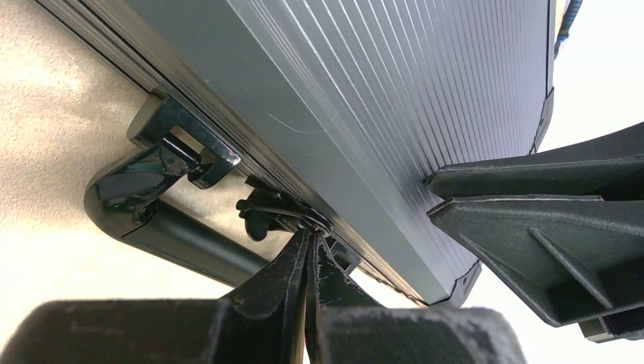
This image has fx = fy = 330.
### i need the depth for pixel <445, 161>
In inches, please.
6.2 in from the camera.

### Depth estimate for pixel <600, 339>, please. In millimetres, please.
It's roughly 143 mm from the lens.

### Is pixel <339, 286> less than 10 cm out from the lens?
yes

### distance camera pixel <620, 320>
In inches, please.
Estimated at 5.4 in.

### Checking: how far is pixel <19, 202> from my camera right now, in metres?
Around 0.124 m.

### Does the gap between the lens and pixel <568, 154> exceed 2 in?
yes

